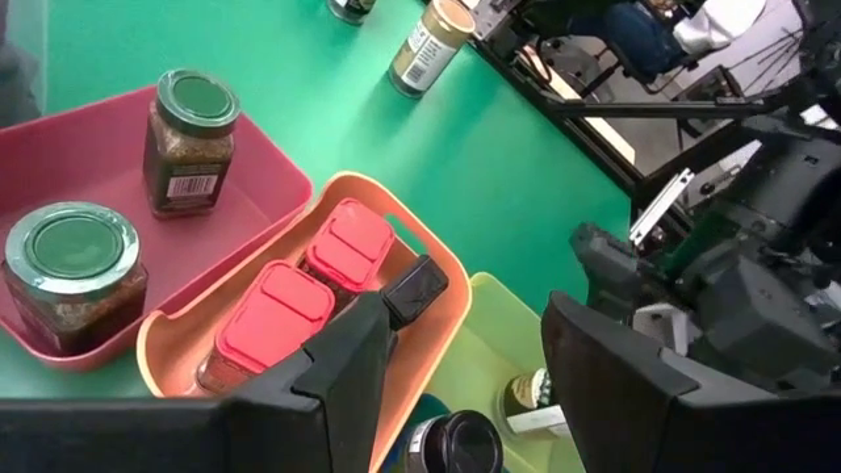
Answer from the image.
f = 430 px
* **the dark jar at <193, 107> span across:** 5 cm
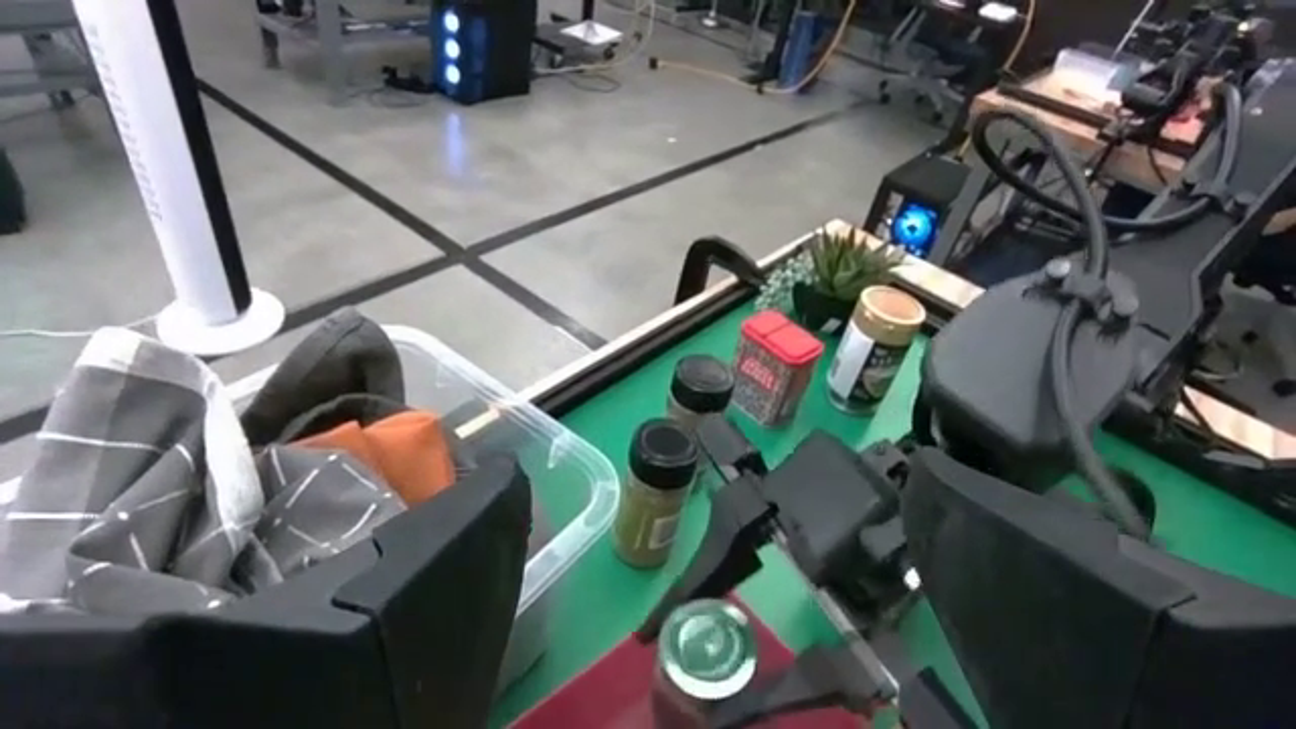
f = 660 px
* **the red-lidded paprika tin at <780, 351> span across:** 6 cm
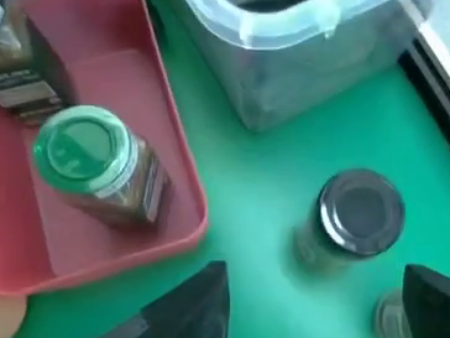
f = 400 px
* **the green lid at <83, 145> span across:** 4 cm
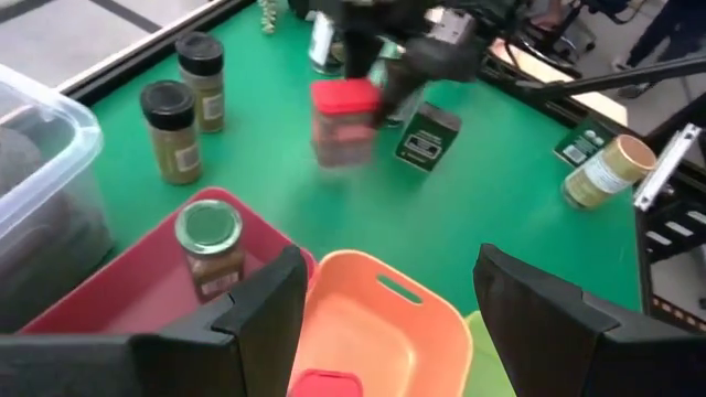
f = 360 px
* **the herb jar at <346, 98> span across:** 6 cm
